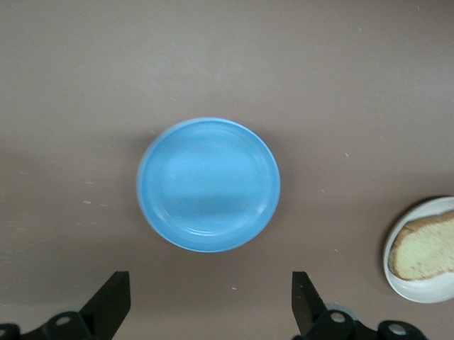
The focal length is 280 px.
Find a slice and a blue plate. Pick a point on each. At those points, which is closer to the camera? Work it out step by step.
Slice: pixel (421, 254), depth ≈ 46.2 cm
Blue plate: pixel (208, 182), depth ≈ 40.5 cm
Depths: 40.5 < 46.2
Answer: blue plate
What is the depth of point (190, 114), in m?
0.386
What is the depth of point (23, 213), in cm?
39.6
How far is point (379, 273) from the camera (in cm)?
49.0
